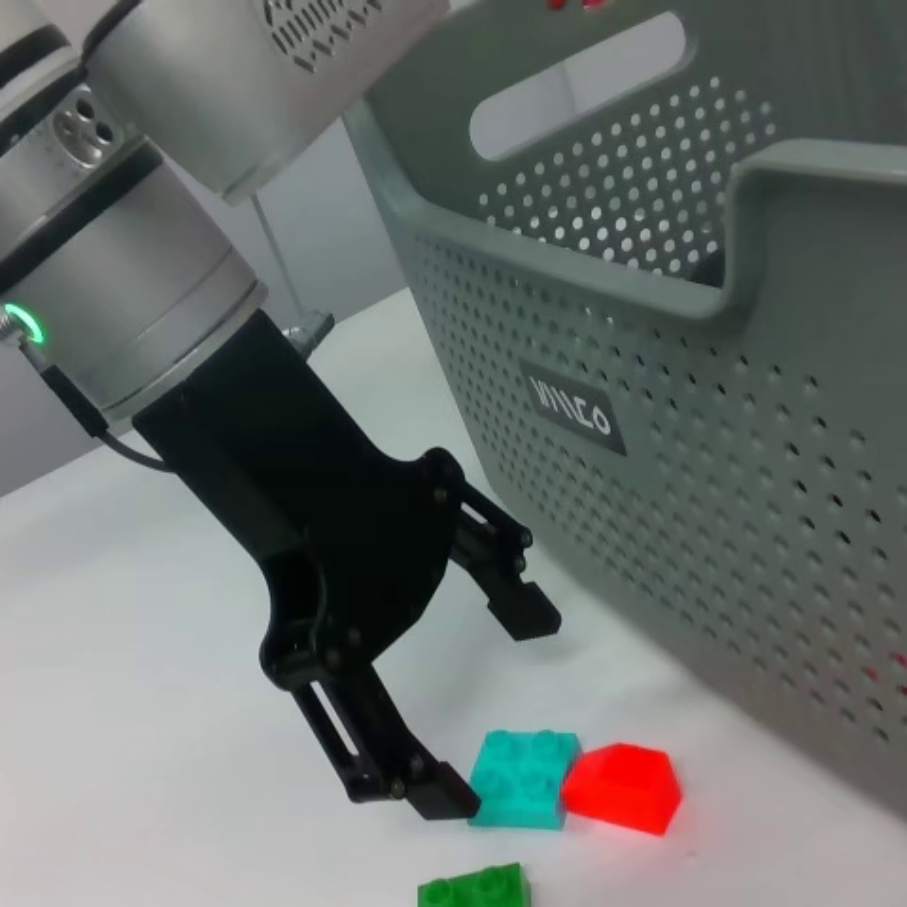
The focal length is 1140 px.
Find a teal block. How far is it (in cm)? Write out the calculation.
Location: (522, 770)
Edges: (523, 826), (526, 733)
Apparent size = √((526 − 523)² + (826 − 733)²) = 93 px
True size ≈ 3.0 cm
Depth = focal length × true size ÷ apparent size = 1140 × 3.0 ÷ 93 = 36.8 cm
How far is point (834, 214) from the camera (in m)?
0.200
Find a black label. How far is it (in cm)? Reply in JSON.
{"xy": [581, 407], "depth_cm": 33.8}
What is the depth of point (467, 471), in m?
0.537
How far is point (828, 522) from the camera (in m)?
0.256
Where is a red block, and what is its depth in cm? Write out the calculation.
Location: (624, 785)
Edges: (572, 771), (680, 799)
Apparent size = √((680 − 572)² + (799 − 771)²) = 112 px
True size ≈ 3.2 cm
Depth = focal length × true size ÷ apparent size = 1140 × 3.2 ÷ 112 = 32.6 cm
